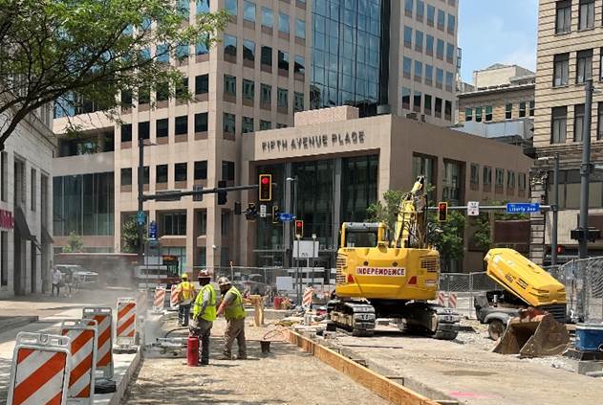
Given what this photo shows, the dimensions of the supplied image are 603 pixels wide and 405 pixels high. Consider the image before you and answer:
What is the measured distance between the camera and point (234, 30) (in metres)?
69.6

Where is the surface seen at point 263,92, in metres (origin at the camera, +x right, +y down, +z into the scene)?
(-3.63, -10.14, 73.99)

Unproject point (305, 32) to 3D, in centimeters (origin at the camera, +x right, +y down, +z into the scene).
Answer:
(22, -1638, 7808)

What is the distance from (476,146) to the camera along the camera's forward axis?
78285 millimetres

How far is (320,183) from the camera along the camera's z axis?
236 ft

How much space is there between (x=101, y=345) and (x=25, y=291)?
34.9 metres

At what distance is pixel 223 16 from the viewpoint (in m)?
20.7

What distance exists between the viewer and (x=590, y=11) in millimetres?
51275

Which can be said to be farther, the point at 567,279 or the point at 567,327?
the point at 567,279

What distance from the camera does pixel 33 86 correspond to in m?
19.5

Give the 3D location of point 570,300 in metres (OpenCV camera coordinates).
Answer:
(8.17, 3.02, 25.28)

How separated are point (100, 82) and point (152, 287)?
22851mm

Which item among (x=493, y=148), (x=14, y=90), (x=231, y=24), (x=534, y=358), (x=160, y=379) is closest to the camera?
(x=160, y=379)

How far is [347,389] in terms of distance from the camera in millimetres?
12501

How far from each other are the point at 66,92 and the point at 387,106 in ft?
199

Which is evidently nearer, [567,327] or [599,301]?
[567,327]

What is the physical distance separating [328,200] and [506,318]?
49987 millimetres

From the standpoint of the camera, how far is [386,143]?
66.0m

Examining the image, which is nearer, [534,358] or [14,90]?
[534,358]

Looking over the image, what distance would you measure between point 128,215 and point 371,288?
58209mm

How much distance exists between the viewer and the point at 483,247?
76632 millimetres

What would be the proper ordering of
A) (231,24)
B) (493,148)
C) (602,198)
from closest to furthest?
1. (602,198)
2. (231,24)
3. (493,148)

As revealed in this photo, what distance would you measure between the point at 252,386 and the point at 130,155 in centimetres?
6687
